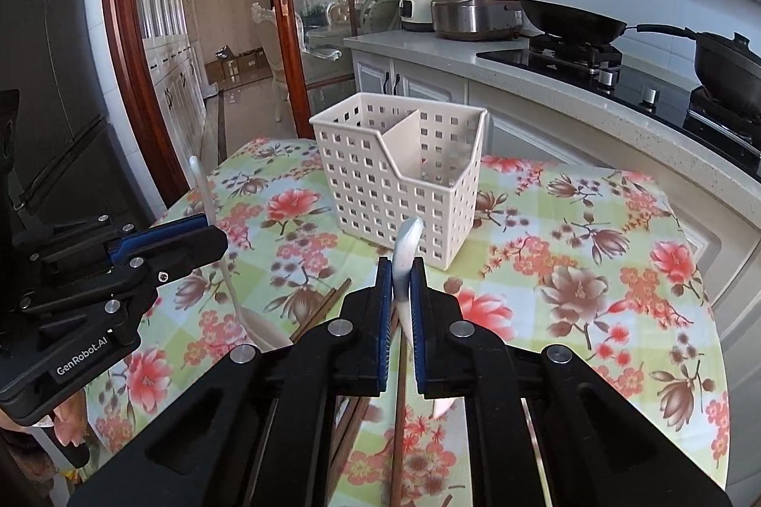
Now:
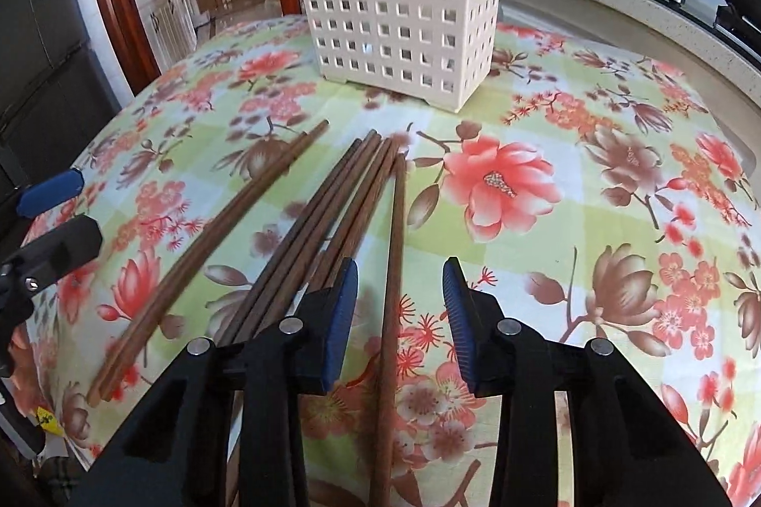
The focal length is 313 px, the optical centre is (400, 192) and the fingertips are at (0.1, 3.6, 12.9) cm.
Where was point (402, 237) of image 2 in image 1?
[406, 369]
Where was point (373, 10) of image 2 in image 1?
[381, 198]
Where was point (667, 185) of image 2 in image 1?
[608, 310]
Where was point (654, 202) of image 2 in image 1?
[591, 328]
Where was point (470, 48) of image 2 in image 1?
[453, 230]
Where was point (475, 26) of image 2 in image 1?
[458, 212]
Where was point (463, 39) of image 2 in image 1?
[447, 229]
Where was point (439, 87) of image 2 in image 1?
[432, 254]
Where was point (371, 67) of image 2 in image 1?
[380, 233]
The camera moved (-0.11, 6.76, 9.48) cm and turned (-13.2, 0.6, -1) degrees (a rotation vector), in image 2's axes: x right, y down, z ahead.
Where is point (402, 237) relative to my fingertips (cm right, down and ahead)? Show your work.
Match in image 1: (406, 369)
Lens distortion: too large to triangulate
Depth by eye ≈ 16.0 cm
Right of the camera = (x − centre x) × depth ÷ focal length = (402 − 400) × 16.0 ÷ 313 = 0.1 cm
Down from the camera = (y − centre y) × depth ÷ focal length = (237 − 192) × 16.0 ÷ 313 = 2.3 cm
Offset = (right, down, depth) − fingertips = (0.1, 2.3, 16.0) − (0.1, 3.6, 12.9) = (0.0, -1.3, 3.1) cm
Between the fingers? no
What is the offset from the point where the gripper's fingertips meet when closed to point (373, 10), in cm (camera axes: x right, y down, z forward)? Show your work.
Match in image 1: (381, 198)
Lens distortion: too large to triangulate
Depth by eye ≈ 19.5 cm
Right of the camera ≈ -1.9 cm
Down from the camera ≈ -13.0 cm
Offset = (right, down, depth) − fingertips = (-1.9, -13.0, 19.5) − (0.1, 3.6, 12.9) = (-2.0, -16.6, 6.6) cm
Between the fingers? no
